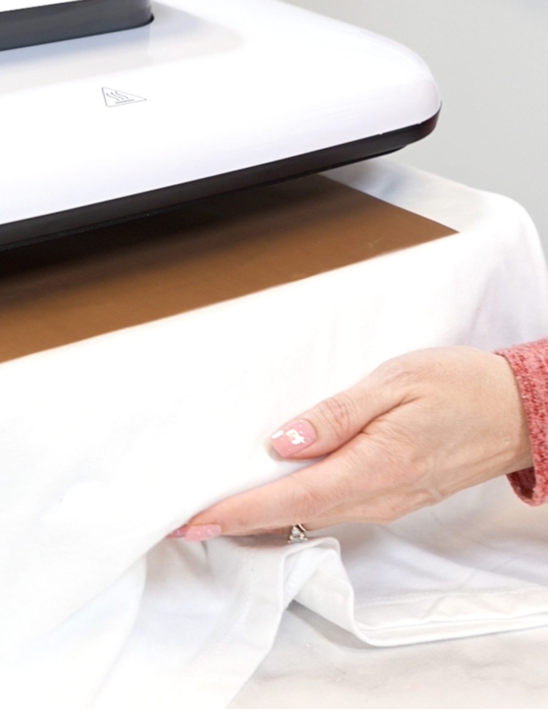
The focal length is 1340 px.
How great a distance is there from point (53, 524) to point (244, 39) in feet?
1.11

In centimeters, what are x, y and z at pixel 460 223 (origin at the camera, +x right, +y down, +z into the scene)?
(11, -8, 81)

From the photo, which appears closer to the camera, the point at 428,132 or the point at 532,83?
the point at 428,132

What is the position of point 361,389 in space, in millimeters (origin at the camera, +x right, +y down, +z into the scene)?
(47, 19, 722)

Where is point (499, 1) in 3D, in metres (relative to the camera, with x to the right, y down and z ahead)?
(0.36, -0.56, 2.13)

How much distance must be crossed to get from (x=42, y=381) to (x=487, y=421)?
255 mm

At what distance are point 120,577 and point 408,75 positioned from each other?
0.35 m

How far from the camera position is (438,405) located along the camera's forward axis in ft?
2.36

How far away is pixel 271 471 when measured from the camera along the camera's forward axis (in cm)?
70

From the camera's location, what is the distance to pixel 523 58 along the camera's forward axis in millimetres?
2115

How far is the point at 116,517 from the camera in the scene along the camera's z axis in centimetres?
64

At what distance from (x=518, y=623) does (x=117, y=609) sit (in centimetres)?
23

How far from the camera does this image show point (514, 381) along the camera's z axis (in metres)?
0.74

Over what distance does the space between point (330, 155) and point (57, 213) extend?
186 millimetres

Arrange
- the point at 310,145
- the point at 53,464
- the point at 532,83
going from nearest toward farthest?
the point at 53,464
the point at 310,145
the point at 532,83

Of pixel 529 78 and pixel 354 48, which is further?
pixel 529 78

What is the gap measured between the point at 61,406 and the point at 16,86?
188mm

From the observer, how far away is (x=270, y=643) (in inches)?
27.4

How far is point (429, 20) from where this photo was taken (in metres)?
2.26

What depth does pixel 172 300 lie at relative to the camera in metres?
0.69

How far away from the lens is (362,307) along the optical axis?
733mm

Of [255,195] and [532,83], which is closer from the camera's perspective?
[255,195]

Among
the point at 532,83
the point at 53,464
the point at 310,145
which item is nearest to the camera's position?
the point at 53,464
